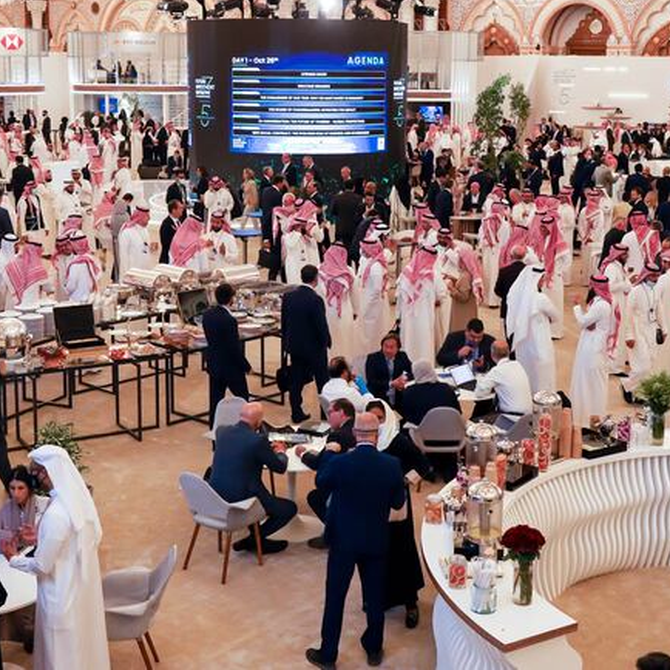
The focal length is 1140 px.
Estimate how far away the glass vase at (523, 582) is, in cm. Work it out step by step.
Edges: (523, 558), (523, 605)
Real span ≈ 19.5 cm
Span in pixels = 605 − 558 = 47 px
Depth = focal length × real span / span in pixels = 1140 × 19.5 / 47 = 473.0 cm
